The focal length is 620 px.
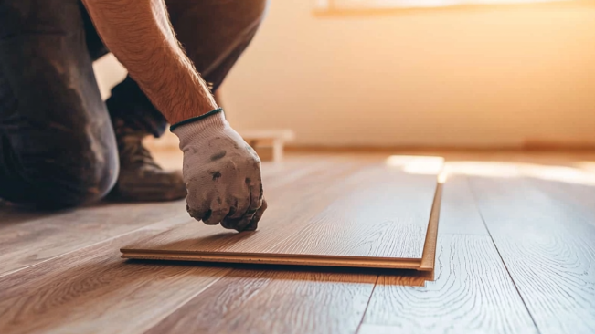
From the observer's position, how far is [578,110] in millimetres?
3981

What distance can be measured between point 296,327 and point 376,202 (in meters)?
0.76

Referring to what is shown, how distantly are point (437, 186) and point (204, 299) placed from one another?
3.71 ft

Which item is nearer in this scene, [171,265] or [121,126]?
[171,265]

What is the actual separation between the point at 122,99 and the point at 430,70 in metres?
2.95

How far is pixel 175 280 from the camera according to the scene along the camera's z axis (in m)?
0.66

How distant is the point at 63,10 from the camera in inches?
47.3

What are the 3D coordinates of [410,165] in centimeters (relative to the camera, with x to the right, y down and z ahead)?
(44, 0, 244)

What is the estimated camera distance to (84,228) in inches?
40.8

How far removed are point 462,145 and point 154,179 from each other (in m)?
3.00

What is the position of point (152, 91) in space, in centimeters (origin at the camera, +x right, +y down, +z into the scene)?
(-20, -10, 85)

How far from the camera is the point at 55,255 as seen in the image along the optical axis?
810 millimetres

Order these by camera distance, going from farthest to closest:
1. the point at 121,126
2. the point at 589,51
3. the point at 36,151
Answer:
the point at 589,51 > the point at 121,126 > the point at 36,151

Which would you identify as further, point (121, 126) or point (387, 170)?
point (387, 170)

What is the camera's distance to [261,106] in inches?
171

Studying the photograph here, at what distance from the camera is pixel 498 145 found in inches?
160

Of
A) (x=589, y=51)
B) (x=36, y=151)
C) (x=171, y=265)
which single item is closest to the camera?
(x=171, y=265)

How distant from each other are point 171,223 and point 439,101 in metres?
3.26

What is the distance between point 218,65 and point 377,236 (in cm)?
83

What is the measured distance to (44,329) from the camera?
493mm

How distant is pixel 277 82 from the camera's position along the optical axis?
4.29 meters

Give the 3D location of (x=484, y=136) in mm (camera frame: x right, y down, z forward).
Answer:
(1196, -193, 4062)

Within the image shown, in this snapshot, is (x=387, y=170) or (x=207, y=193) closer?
(x=207, y=193)
